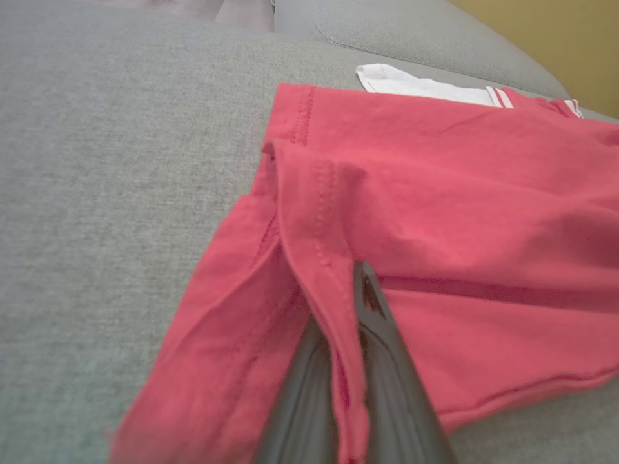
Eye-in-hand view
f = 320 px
<question>depth from camera for pixel (325, 28)
Give it in cm.</question>
<answer>roughly 50.6 cm</answer>
<question>Check whether the distance from the camera to the yellow wall at pixel (613, 51) is below 40 cm. Write 1 for yes and 0 for no.</question>
<answer>0</answer>
<question>Are the camera and the shirt at pixel (517, 213) separated by more than 20 cm? Write 1 for yes and 0 for no.</question>
<answer>0</answer>
<question>What depth would a depth sensor at the camera report for pixel (569, 410)? Give it in cm.</question>
<answer>roughly 8.7 cm</answer>
<question>Depth-wise, which is further back, pixel (345, 98) or pixel (369, 174)?</question>
<answer>pixel (345, 98)</answer>
<question>Could you estimate how far pixel (22, 147) is from the camera? Give it in cm.</question>
<answer>roughly 12.3 cm</answer>
